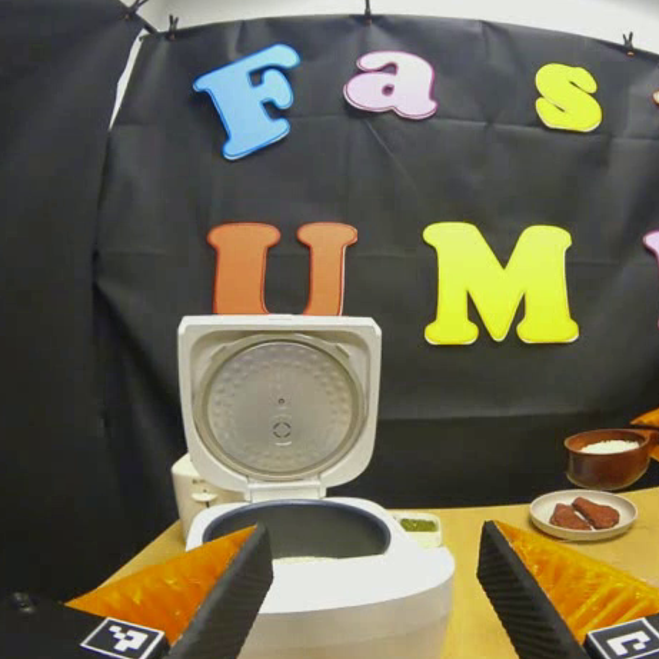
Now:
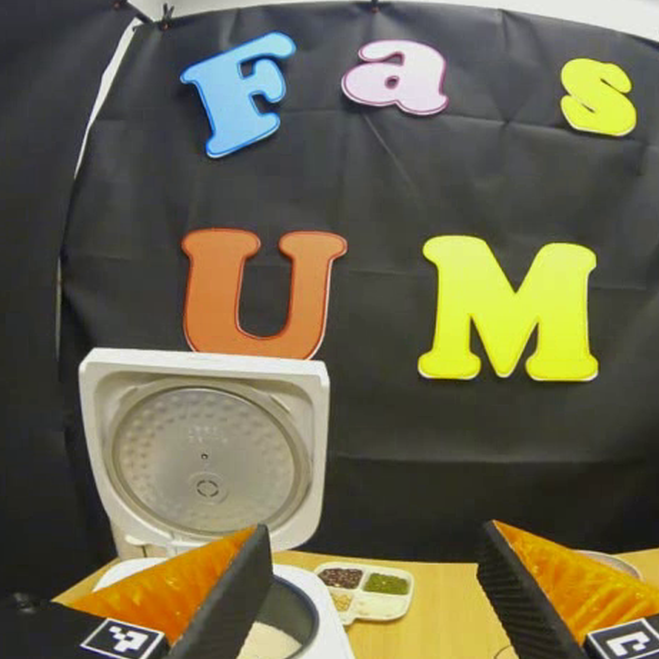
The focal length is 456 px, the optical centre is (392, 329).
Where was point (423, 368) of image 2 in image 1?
[429, 336]
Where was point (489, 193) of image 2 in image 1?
[477, 185]
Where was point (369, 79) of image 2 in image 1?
[368, 87]
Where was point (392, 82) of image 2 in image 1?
[388, 89]
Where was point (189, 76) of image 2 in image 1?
[202, 84]
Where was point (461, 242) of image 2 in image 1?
[455, 227]
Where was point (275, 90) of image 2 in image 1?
[283, 98]
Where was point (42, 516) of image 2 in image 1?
[85, 497]
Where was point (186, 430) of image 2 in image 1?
[268, 377]
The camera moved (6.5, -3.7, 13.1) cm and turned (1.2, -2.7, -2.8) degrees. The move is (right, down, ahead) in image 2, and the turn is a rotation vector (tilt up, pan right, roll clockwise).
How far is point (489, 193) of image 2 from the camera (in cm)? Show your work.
Same point in image 1: (477, 185)
Lens distortion: too large to triangulate
Depth: about 86.4 cm
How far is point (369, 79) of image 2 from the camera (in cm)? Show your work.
Same point in image 1: (368, 87)
Lens distortion: too large to triangulate
Depth: about 86.5 cm
